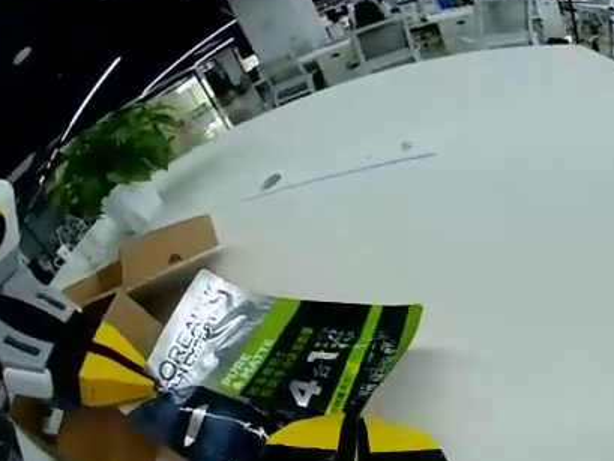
Operator: Estimate, in the real 3D scene, the distance from the spot at (287,6) to the potted plant seen at (119,152). (Unit: m) Digits only.
Robot: 5.181
Operator: Estimate, in the real 3D scene, the distance from the spot at (294,74) to the spot at (246,123). (Unit: m) Digits only.
Robot: 2.296
Operator: Estimate, in the real 3D scene, the distance from the spot at (427,140) to the spot at (563,128). (Unit: m) Digits only.
Robot: 0.177
Operator: Estimate, in the real 3D scene, the distance from the spot at (541,236) to the spot at (263,128). (Unit: m) Digits only.
Robot: 0.803
Operator: Which is nearer to us in this shot, the spot at (563,128) or the potted plant seen at (119,152)?
Robot: spot at (563,128)
Operator: Depth reading at the spot at (541,236) in m? Digits only.
Robot: 0.184
Operator: How far away from the viewer does the spot at (294,74) sit in m? Digits only.
Robot: 3.025
